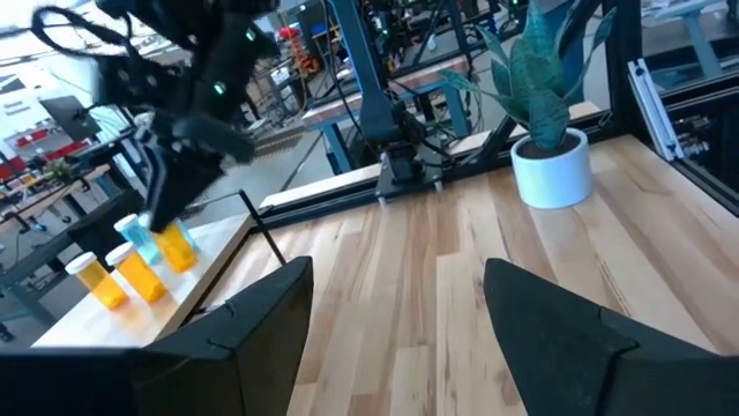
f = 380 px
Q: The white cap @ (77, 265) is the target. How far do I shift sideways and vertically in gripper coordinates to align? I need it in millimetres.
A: left by 314; down by 127
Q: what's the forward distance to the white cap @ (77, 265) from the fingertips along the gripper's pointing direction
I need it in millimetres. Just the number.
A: 241
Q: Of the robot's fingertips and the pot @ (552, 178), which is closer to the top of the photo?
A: the pot @ (552, 178)
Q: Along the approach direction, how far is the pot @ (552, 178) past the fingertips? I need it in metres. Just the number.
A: 0.37
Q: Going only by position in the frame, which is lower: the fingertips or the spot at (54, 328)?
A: the spot at (54, 328)
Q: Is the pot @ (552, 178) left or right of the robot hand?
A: right
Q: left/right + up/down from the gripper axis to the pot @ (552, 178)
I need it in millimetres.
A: right by 223; down by 70
